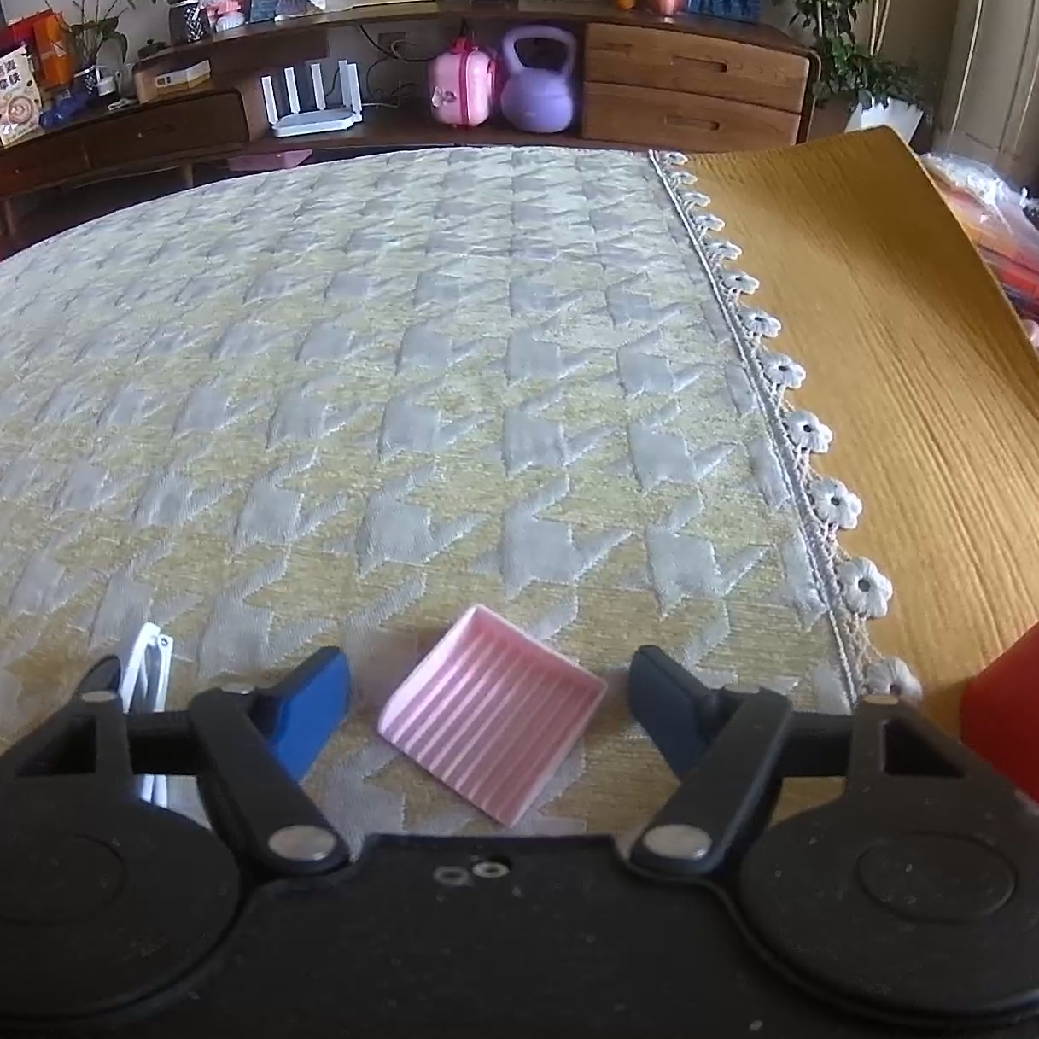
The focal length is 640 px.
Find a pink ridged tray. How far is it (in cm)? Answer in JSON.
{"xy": [493, 709], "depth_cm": 15.2}
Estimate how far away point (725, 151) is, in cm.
120.2
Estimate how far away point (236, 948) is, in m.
0.041
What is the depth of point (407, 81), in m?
1.433
